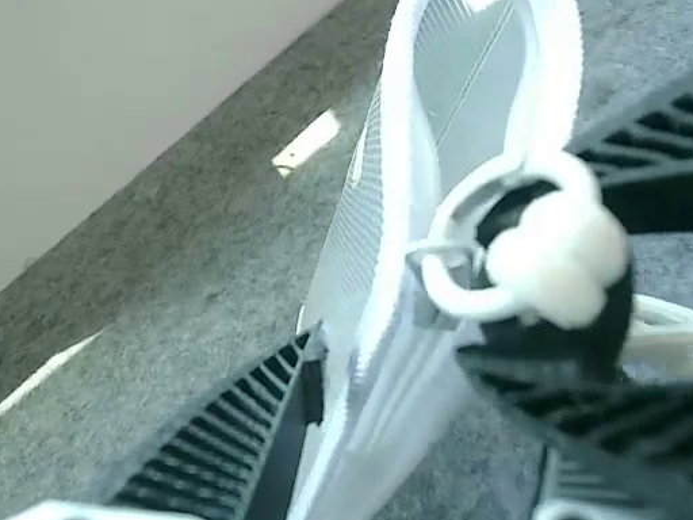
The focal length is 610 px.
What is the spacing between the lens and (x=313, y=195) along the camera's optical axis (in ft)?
1.31

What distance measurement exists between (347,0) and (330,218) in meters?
0.25

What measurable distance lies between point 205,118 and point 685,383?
1.527 feet

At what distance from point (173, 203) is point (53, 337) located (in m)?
0.12

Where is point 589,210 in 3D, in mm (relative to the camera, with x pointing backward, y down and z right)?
(-86, -7, 34)

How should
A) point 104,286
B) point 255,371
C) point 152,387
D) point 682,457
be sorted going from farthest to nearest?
point 104,286, point 152,387, point 255,371, point 682,457

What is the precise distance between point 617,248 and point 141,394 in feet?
1.04

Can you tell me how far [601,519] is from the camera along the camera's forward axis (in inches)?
2.91

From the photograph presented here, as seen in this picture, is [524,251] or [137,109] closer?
[524,251]

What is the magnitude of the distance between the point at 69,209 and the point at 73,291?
2.61 inches

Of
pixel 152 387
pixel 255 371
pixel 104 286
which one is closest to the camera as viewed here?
pixel 255 371

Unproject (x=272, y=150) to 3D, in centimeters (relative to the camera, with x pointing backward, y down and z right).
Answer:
(-44.3, -7.9, -5.4)

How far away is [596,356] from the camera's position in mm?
94

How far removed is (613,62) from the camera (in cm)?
37.5

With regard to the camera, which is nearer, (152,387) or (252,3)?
(152,387)

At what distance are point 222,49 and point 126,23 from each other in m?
0.08

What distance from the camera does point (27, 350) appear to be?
1.333 feet

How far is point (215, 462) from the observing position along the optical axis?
0.318ft

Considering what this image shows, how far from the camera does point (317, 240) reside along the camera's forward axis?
375 millimetres

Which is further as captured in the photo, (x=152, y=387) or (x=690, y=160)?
(x=152, y=387)

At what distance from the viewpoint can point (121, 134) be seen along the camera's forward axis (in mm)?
452

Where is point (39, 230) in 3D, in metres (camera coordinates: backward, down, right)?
(-0.443, -0.021, -0.222)

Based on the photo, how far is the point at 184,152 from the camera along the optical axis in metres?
0.48
